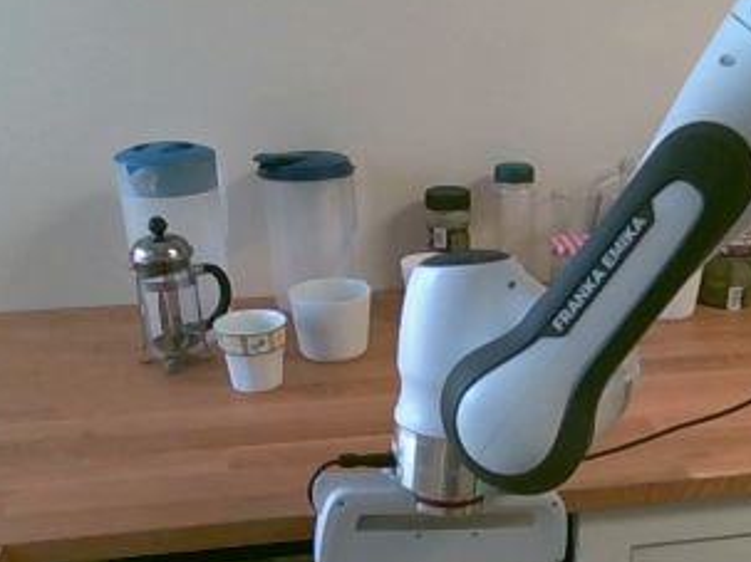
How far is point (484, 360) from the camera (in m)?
0.617
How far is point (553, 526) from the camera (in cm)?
79.8
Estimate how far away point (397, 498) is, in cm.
76.5
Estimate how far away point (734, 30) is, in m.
0.580
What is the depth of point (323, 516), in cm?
76.6
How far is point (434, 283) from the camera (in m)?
0.706
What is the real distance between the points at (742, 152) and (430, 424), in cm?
29.6
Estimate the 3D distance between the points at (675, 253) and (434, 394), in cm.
22.7
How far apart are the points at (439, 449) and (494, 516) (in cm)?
8.9
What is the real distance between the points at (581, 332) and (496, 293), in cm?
12.7
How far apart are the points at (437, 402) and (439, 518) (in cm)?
10.7
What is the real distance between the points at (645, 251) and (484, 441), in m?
0.151
